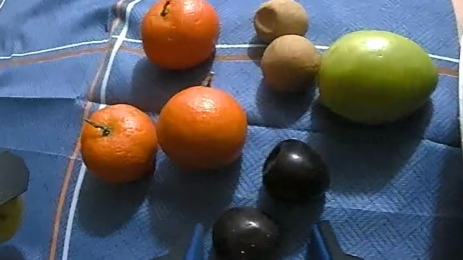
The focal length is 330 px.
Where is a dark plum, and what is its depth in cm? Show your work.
Location: (245, 236)
Endpoints: (213, 244), (276, 224)
Span in pixels = sqrt((276 - 213)**2 + (244 - 224)**2) = 66 px
Real span ~ 2.5 cm
Distance from the camera = focal length * real span / span in pixels = 330 * 2.5 / 66 = 12.5 cm
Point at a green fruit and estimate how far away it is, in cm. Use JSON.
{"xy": [377, 84], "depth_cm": 11.4}
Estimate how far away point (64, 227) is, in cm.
14.8
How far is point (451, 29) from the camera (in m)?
0.142
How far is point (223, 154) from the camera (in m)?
0.124
